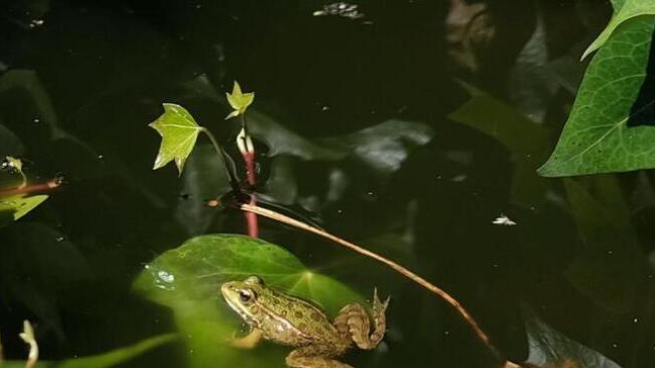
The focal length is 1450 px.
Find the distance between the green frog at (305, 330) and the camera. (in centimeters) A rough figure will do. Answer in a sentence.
The green frog at (305, 330) sits 52 cm from the camera.
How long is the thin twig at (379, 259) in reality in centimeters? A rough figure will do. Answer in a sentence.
The physical length of the thin twig at (379, 259) comes to roughly 11 cm.
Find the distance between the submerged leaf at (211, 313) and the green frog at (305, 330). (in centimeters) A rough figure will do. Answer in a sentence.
A string stretched from the submerged leaf at (211, 313) to the green frog at (305, 330) would measure 3 cm.
